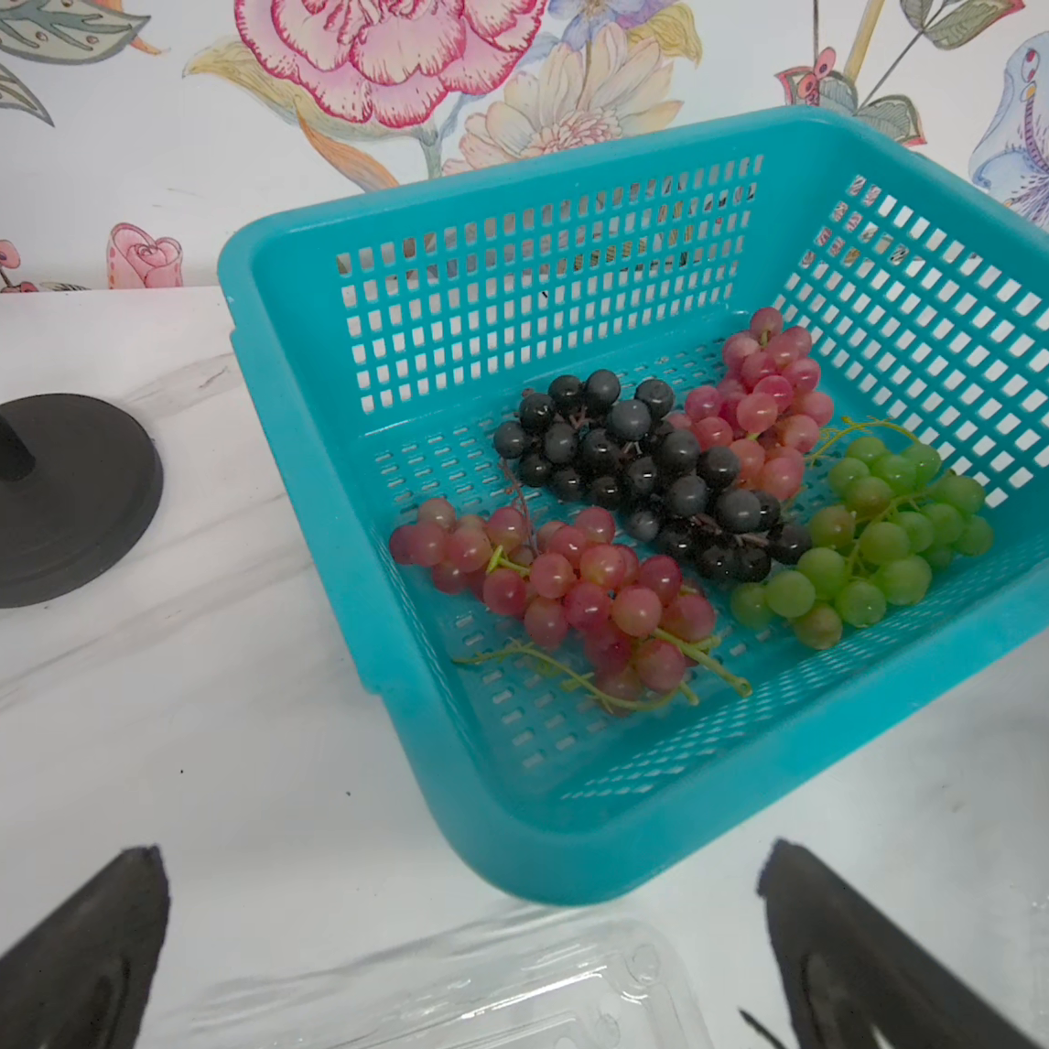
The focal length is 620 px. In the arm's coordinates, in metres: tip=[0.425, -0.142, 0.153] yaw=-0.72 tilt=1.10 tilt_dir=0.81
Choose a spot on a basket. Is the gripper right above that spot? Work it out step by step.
Basket: pixel (556, 856)
Where the gripper would land: (443, 954)
Error right in the image ≈ 0.021 m
Error up in the image ≈ 0.011 m
Image right, in the arm's axes = (cos(yaw), sin(yaw)) = (cos(-0.72), sin(-0.72)) = (0.752, -0.659)
Image up, in the arm's axes = (-sin(yaw), cos(yaw)) = (0.659, 0.752)
Move = error right × image right + error up × image up = 0.021 × (0.752, -0.659) + 0.011 × (0.659, 0.752) = (0.023, -0.006) m
Target = tip + move = (0.425, -0.142) + (0.023, -0.006) = (0.448, -0.148) m
Distance to move = √(0.023² + (-0.006)²) = 0.024 m
Lined up (within 0.02 m)? 0.024 ≥ 0.02, so no
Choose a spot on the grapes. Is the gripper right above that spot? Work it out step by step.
Grapes: pixel (643, 493)
Where the gripper would land: (443, 954)
Error right in the image ≈ 0.086 m
Error up in the image ≈ 0.161 m
Image right, in the arm's axes = (cos(yaw), sin(yaw)) = (cos(-0.72), sin(-0.72)) = (0.752, -0.659)
Image up, in the arm's axes = (-sin(yaw), cos(yaw)) = (0.659, 0.752)
Move = error right × image right + error up × image up = 0.086 × (0.752, -0.659) + 0.161 × (0.659, 0.752) = (0.171, 0.064) m
Target = tip + move = (0.425, -0.142) + (0.171, 0.064) = (0.596, -0.078) m
Distance to move = √(0.171² + 0.064²) = 0.183 m
Lined up (within 0.02 m)? 0.183 ≥ 0.02, so no
